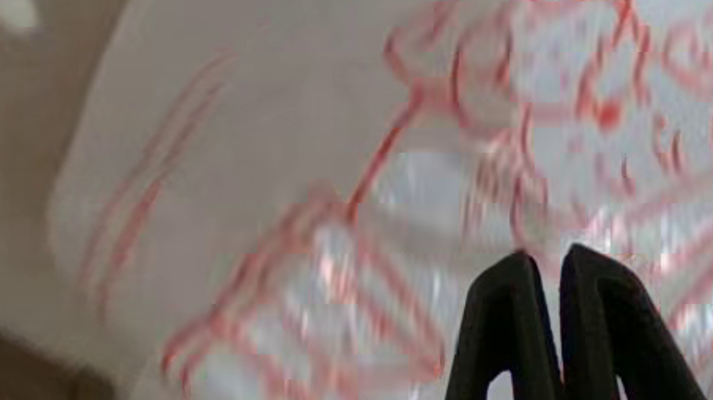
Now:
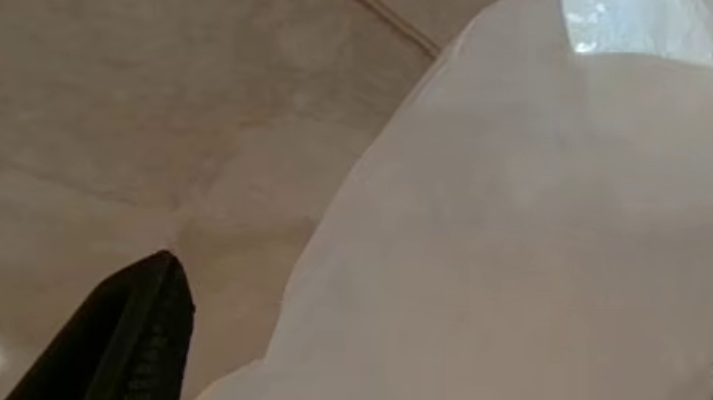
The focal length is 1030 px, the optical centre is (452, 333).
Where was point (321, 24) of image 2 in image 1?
out of view
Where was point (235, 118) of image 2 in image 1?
out of view
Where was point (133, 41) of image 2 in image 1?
out of view
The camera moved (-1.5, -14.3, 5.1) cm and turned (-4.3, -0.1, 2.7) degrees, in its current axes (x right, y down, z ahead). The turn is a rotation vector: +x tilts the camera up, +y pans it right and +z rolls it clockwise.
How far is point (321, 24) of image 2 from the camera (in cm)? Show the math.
Same point in image 1: out of view, so can't triangulate
Depth by eye ≈ 21.8 cm
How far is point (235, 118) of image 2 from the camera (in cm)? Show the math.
Same point in image 1: out of view, so can't triangulate
Depth by eye ≈ 22.9 cm
